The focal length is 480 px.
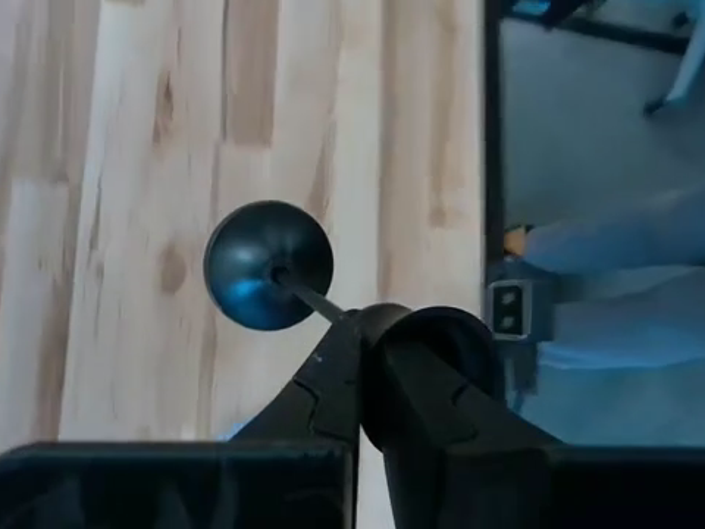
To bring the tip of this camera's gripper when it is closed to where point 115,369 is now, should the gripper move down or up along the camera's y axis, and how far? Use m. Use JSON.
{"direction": "down", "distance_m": 0.054}

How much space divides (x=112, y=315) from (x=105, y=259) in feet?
0.132

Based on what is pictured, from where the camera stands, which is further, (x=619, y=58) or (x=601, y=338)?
(x=619, y=58)

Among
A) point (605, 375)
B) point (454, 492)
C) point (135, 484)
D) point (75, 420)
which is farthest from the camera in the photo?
point (605, 375)

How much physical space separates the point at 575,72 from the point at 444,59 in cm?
150.9

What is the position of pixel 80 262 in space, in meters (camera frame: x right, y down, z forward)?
(-0.192, -0.002, 0.321)

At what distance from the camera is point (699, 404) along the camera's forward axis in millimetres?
1599

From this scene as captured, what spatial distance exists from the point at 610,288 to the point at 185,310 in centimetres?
147.7

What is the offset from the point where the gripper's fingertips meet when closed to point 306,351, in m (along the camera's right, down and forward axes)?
(-0.038, 0.047, 0.255)

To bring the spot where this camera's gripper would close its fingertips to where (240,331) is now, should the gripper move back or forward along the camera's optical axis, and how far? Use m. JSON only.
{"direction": "forward", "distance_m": 0.241}

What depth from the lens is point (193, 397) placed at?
13.21 inches

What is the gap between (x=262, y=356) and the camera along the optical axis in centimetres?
35.3

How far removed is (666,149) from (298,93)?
184.2 centimetres

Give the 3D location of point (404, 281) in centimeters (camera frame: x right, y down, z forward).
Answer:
(4.2, 1.4, 39.6)

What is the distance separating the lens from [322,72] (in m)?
0.397

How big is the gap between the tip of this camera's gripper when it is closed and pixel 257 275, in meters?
0.118

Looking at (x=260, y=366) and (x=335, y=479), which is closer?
(x=335, y=479)

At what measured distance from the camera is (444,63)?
43.5 centimetres

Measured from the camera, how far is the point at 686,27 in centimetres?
188.6

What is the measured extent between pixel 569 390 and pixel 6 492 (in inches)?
63.11

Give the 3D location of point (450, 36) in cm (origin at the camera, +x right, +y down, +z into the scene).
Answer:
(8.8, -20.9, 44.2)

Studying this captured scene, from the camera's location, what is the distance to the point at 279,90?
38.3 centimetres

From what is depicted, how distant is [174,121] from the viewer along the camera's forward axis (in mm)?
354

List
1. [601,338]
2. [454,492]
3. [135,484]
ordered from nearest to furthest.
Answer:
[135,484], [454,492], [601,338]

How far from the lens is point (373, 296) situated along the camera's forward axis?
1.268 ft

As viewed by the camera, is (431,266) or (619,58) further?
(619,58)

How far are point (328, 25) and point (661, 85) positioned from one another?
6.159 ft
